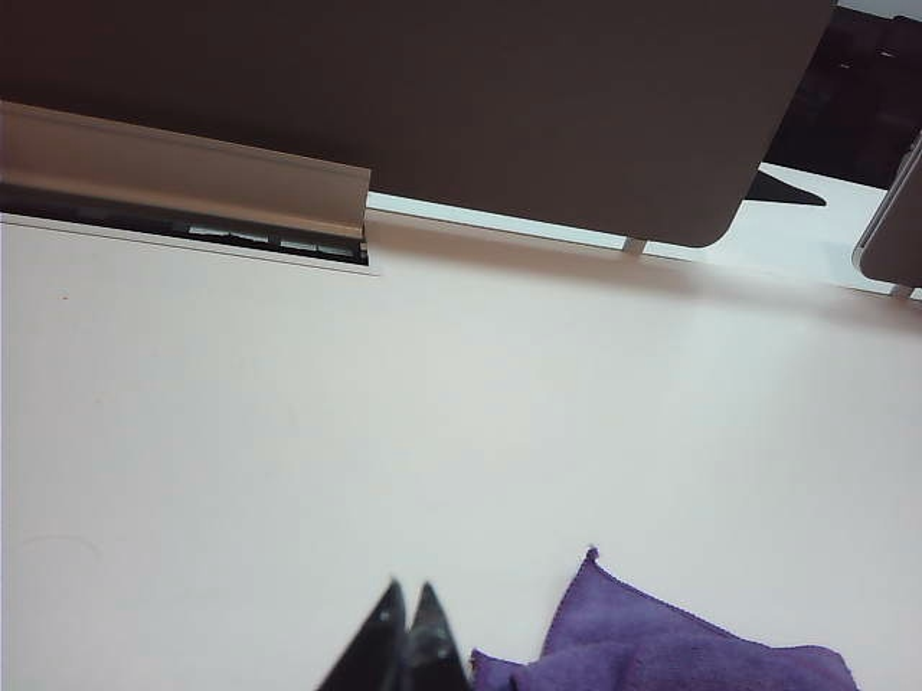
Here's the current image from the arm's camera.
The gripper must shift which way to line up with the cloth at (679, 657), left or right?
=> Right
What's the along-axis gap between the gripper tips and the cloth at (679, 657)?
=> Roughly 10.8 cm
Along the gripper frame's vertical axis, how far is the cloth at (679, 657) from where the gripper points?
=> 15.9 cm down
